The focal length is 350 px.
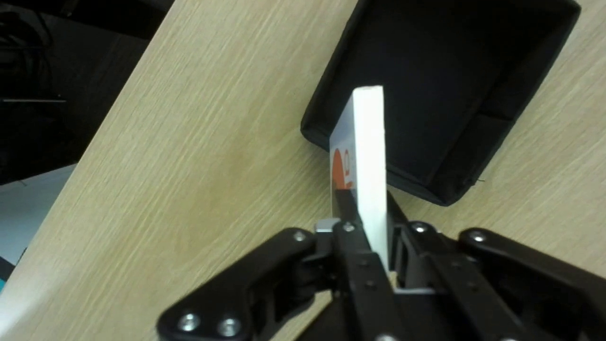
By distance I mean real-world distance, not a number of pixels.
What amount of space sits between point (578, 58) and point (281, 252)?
34.2cm

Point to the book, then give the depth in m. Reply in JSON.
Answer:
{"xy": [370, 151], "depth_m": 0.150}

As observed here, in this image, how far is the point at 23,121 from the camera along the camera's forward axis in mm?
1005

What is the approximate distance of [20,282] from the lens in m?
0.406

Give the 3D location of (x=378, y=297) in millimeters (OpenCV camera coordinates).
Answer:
(18, 30, 84)

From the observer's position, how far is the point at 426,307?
0.090 metres

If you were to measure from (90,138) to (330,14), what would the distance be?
108.4 cm

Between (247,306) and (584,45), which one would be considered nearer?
(247,306)

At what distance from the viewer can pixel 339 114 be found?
32.4 centimetres

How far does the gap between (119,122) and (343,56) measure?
0.230 metres

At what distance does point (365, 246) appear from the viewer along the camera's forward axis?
11.4cm

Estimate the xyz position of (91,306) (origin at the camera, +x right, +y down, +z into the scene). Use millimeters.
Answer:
(-247, 157, 407)

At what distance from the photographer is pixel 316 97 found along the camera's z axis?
27.9 centimetres

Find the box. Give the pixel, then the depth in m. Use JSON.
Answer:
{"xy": [515, 100], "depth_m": 0.269}

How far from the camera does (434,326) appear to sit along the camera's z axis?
0.084 m

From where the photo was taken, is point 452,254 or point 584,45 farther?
point 584,45

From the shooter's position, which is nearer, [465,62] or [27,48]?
[465,62]

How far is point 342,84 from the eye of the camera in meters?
0.318

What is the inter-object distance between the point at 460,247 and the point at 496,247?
1.1 cm
